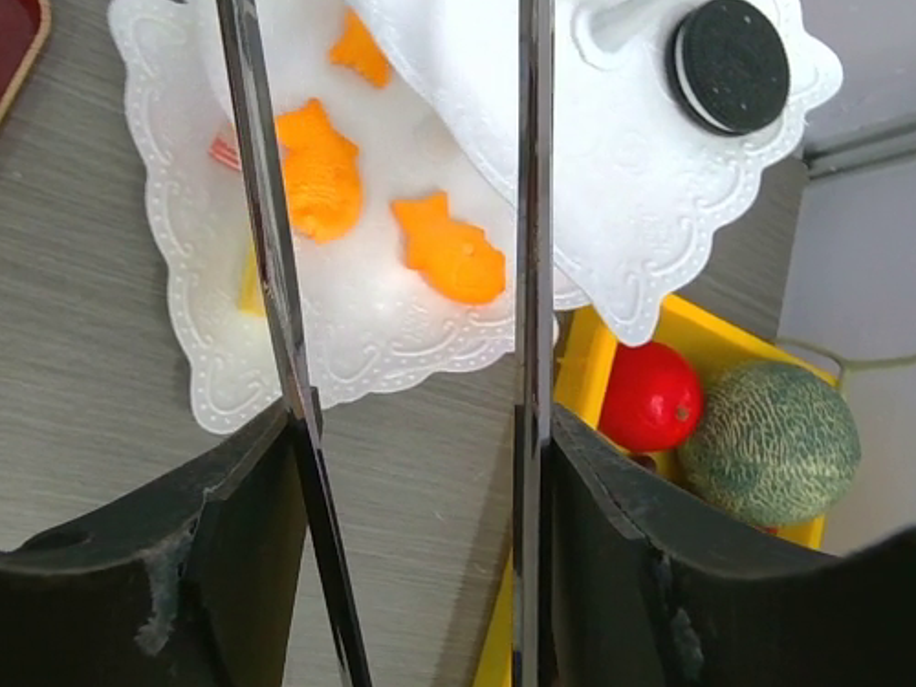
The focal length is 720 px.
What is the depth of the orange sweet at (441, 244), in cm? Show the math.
Actual span ≈ 6.3 cm
Edge pixels: (397, 200), (494, 297)
Span in pixels = √((494 - 397)² + (297 - 200)²) = 137 px
Distance = focal length · actual span / span in pixels = 720 · 6.3 / 137 = 33.1 cm
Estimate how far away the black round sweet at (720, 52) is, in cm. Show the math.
Actual span ≈ 4.4 cm
Edge pixels: (693, 12), (767, 123)
Span in pixels = √((767 - 693)² + (123 - 12)²) = 133 px
Distance = focal length · actual span / span in pixels = 720 · 4.4 / 133 = 23.8 cm
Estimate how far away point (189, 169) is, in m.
0.408
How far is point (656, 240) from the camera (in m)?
0.227
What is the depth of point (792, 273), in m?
0.660
